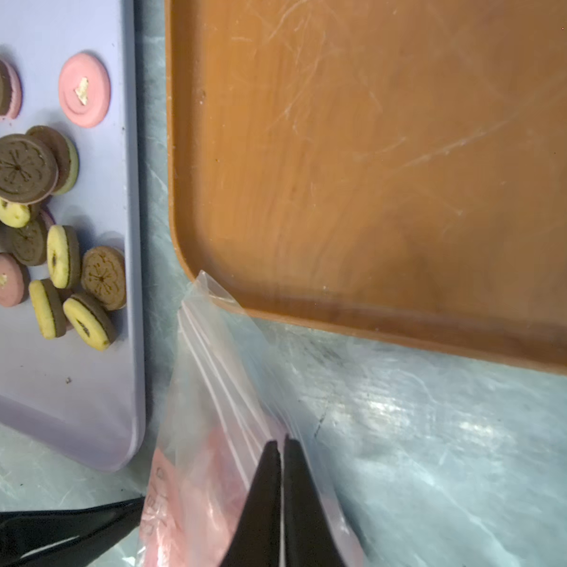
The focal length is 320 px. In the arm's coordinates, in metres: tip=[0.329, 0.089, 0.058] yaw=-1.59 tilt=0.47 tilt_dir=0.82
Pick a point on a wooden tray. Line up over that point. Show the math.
Wooden tray: at (451, 176)
Spot straight below the gripper: (323, 383)
Offset right in the image ≈ 0.043 m
Offset up in the image ≈ 0.080 m
Image right, in the arm's axes = (cos(yaw), sin(yaw)) = (cos(-1.59), sin(-1.59)) = (-0.019, -1.000)
Image up, in the arm's axes = (-sin(yaw), cos(yaw)) = (1.000, -0.019)
Move = offset right × image right + offset up × image up = 0.043 × (-0.019, -1.000) + 0.080 × (1.000, -0.019) = (0.079, -0.045) m
Target = tip + move = (0.329, 0.089) + (0.079, -0.045) = (0.408, 0.044) m
Distance to move = √(0.079² + (-0.045)²) = 0.091 m
Already lined up (within 0.02 m)? 0.091 ≥ 0.02, so no
